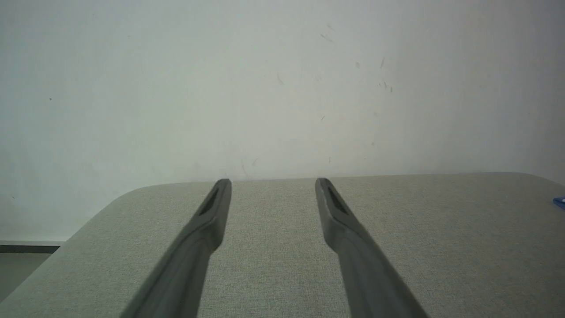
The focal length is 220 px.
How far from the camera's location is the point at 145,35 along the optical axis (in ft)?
1.734

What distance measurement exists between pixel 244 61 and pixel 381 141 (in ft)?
1.452

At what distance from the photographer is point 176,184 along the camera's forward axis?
0.543 m

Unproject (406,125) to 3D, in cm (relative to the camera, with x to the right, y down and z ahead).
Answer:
(36.0, -8.3, 62.1)

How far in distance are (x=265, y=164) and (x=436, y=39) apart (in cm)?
55.9

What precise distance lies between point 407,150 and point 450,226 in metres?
0.362

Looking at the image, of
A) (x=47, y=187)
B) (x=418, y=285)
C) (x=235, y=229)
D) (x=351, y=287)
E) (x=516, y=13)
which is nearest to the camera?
(x=351, y=287)

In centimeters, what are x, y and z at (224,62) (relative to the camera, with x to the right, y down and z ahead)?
(-14.4, -23.5, 55.5)

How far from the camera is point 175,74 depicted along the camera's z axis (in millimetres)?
566

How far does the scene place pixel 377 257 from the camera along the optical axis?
63 mm

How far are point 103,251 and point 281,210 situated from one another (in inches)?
11.38

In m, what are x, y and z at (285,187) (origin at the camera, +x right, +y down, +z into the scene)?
(0.012, 0.073, 0.485)

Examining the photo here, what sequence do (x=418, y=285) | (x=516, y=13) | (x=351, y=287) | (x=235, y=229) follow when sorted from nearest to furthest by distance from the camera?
(x=351, y=287) < (x=418, y=285) < (x=235, y=229) < (x=516, y=13)

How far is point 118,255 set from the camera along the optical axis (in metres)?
0.320

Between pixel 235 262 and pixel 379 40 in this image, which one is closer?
pixel 235 262

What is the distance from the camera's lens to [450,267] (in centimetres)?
26.7

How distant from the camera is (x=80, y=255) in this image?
330 millimetres

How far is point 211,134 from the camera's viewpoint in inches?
24.88

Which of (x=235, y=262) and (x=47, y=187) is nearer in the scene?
(x=235, y=262)

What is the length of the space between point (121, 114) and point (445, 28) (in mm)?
883

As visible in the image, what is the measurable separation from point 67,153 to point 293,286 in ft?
2.618

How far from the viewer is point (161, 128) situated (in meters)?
0.624

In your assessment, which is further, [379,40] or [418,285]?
[379,40]
